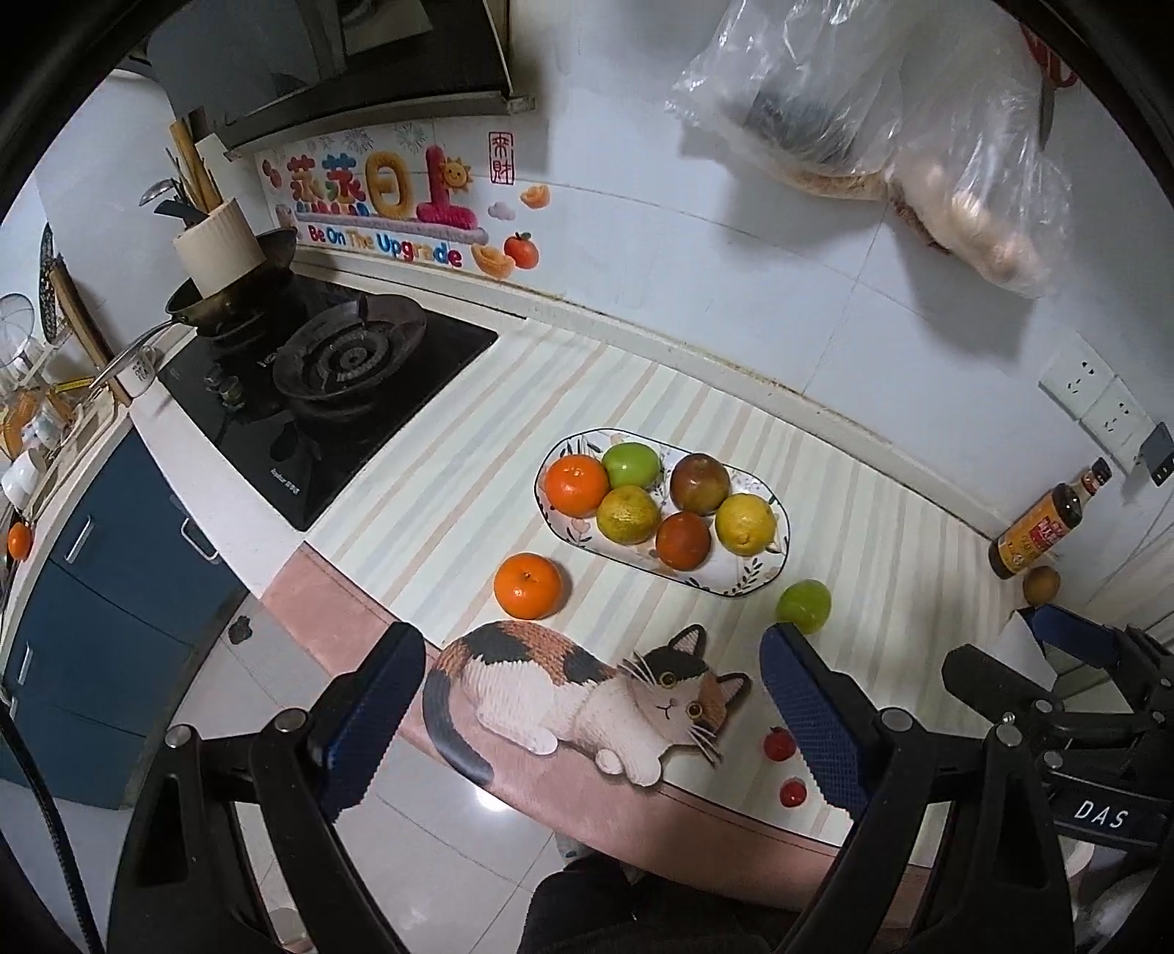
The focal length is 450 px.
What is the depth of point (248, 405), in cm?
55.1
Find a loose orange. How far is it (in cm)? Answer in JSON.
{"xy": [527, 585], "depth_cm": 38.7}
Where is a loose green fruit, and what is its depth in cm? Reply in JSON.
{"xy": [804, 604], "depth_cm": 39.0}
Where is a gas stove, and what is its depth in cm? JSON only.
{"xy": [331, 390], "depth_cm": 53.6}
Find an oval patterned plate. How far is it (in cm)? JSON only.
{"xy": [764, 577], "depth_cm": 42.6}
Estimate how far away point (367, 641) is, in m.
0.392
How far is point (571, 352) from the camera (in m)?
0.627
